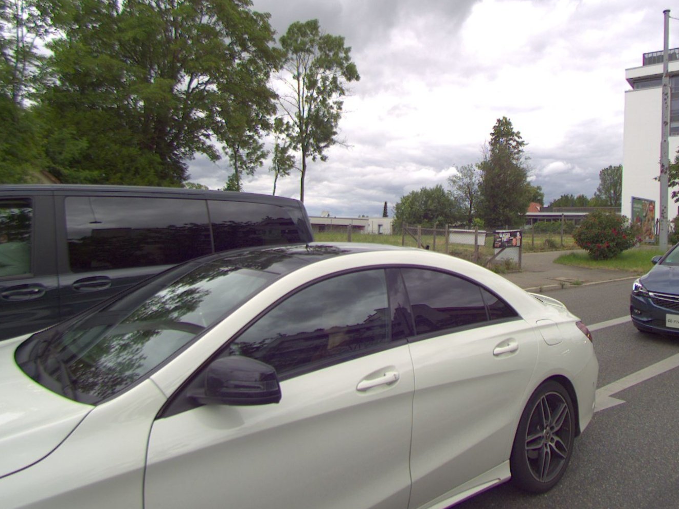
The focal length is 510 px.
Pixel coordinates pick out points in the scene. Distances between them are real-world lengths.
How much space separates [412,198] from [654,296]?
2020 inches

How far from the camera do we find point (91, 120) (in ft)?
75.2

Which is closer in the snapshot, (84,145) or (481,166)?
(84,145)

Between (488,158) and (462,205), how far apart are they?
270 inches

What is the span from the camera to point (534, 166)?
191 ft

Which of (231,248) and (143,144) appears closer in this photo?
(231,248)

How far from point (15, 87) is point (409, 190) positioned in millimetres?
49348

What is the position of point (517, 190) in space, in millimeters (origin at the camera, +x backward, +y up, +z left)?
(-59417, 7354, -21352)

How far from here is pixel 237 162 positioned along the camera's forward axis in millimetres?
41923

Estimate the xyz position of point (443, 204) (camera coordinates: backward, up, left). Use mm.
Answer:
(-56533, 5366, -11774)

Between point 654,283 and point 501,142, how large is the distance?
53734 mm

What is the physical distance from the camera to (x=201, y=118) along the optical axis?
80.4 ft

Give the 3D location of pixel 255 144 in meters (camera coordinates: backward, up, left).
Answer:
(-38.61, 7.98, 6.24)

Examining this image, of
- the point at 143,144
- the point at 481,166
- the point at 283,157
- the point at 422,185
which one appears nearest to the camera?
the point at 143,144

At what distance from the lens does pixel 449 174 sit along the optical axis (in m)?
62.0

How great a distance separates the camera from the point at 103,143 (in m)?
23.2

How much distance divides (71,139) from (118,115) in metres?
3.90

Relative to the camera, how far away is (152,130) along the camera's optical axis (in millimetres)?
26417

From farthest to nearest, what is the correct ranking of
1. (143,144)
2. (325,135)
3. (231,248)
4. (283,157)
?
(283,157), (325,135), (143,144), (231,248)

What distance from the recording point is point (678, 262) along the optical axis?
6748mm

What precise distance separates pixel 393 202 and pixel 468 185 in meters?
10.8

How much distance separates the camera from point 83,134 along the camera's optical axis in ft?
73.5

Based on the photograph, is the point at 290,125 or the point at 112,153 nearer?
the point at 112,153
